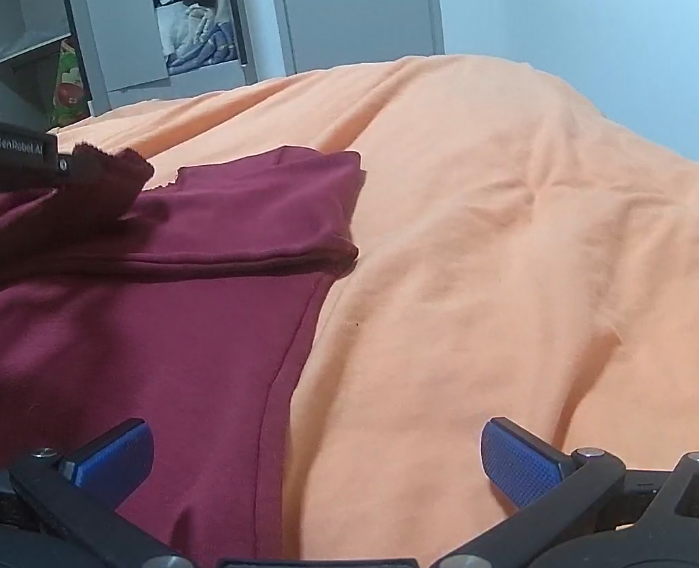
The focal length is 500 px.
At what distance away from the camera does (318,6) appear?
2583mm

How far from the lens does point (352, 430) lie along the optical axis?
18.9 centimetres

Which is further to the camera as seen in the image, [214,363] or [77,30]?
[77,30]

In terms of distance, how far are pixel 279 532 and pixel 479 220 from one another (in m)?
0.234

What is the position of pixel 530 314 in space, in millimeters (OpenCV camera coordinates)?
(87, 14, 234)

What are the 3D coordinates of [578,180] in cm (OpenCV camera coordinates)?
(18.0, -8.1, 36.7)

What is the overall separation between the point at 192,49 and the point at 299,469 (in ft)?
9.597

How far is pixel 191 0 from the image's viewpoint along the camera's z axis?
2.505m

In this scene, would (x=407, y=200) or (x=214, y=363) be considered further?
(x=407, y=200)

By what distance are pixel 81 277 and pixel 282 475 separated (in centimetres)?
19.6

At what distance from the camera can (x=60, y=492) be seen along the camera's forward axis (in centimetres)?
7.0

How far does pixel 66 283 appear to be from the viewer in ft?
0.920

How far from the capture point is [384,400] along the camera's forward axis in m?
0.201

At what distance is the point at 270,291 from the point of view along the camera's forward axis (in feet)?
0.876

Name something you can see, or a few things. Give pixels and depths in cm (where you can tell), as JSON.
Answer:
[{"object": "orange bedspread", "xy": [549, 268], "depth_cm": 26.2}, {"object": "grey wardrobe", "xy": [94, 9], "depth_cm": 236.3}, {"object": "dark red long-sleeved shirt", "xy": [149, 322], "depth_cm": 25.3}, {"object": "cuff", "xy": [111, 172]}]

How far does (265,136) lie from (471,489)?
0.485 m

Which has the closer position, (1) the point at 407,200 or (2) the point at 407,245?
(2) the point at 407,245

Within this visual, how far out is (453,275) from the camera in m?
0.269
